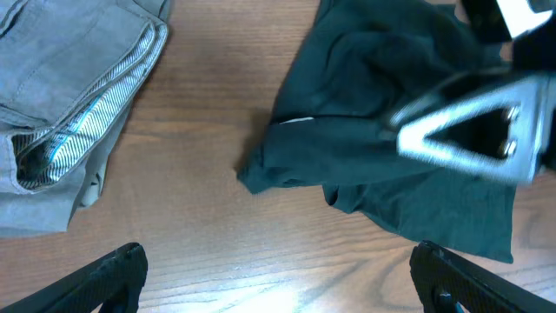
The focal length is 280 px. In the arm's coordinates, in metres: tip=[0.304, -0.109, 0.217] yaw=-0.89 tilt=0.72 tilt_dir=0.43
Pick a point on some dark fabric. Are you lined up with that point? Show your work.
Dark fabric: at (385, 47)
Where the gripper would land if lowered straight down: (234, 233)
Gap right in the picture ≈ 0.195 m
Gap up in the picture ≈ 0.252 m
Picture right, in the arm's axes = (cos(yaw), sin(yaw)) = (cos(-0.89), sin(-0.89)) = (0.629, -0.777)
Picture up, in the arm's axes = (-sin(yaw), cos(yaw)) = (0.777, 0.629)
Move = gap right × picture right + gap up × picture up = 0.195 × (0.629, -0.777) + 0.252 × (0.777, 0.629) = (0.318, 0.007) m
Goal = tip + move = (0.304, -0.109) + (0.318, 0.007) = (0.622, -0.102) m
Length of the move = √(0.318² + 0.007²) = 0.318 m
Lined up (within 0.02 m)? 0.318 ≥ 0.02, so no
